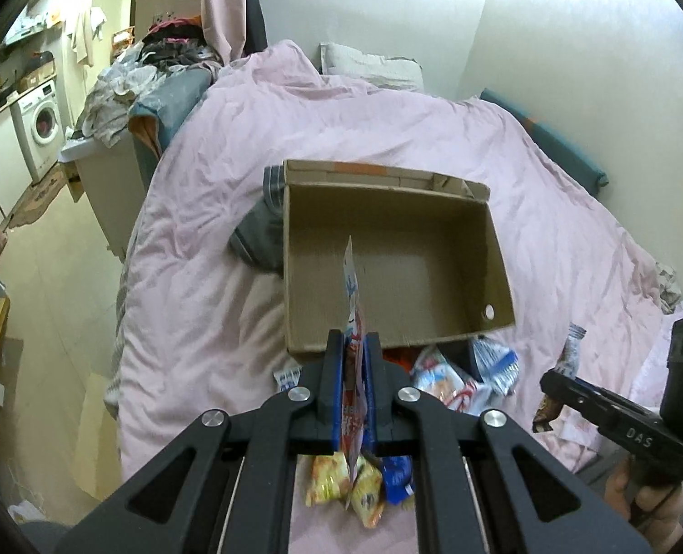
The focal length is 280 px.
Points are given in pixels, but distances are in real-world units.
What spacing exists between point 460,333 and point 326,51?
155.2cm

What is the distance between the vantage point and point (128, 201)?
2.132ft

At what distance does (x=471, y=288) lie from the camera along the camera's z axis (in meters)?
0.40

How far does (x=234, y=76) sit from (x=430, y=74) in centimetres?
141.1

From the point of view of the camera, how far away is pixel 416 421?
0.07 m

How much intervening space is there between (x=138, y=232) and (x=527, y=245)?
0.78 m

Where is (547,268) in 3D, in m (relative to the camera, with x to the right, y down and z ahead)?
(0.452, -0.015, 0.495)

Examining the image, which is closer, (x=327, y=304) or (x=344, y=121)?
(x=327, y=304)

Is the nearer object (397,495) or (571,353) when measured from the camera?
(571,353)

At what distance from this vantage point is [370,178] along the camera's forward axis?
19.21 inches

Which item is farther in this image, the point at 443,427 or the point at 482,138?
the point at 482,138

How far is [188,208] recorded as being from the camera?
41.6cm

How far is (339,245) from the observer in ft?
1.31

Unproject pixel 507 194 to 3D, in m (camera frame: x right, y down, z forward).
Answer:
(0.458, -0.226, 0.656)

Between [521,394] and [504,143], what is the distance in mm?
987

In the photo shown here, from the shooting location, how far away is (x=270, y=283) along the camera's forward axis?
1.272 feet

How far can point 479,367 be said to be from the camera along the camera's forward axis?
0.29 metres

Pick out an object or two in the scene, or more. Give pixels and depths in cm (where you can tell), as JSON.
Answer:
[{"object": "open brown cardboard box", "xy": [496, 259], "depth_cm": 34.2}, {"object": "rumpled pink duvet", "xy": [259, 136], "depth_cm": 58.8}, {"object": "white washing machine", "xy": [43, 123]}, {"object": "pale pillow", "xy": [373, 64], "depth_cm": 124.4}]
